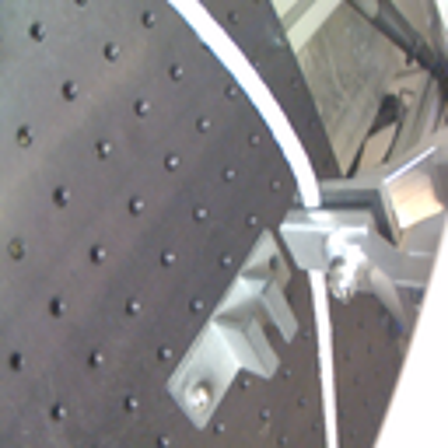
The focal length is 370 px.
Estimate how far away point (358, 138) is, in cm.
49.4
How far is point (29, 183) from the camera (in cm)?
13.8
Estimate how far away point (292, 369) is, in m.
0.227
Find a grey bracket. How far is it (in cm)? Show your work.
Position in the image: (232, 341)
Endpoints: (210, 315), (278, 359)
Apparent size = sqrt((278 - 210)^2 + (359 - 315)^2) = 81 px
True size: about 3.8 cm
Depth = focal length * true size / apparent size = 370 * 3.8 / 81 = 17.4 cm
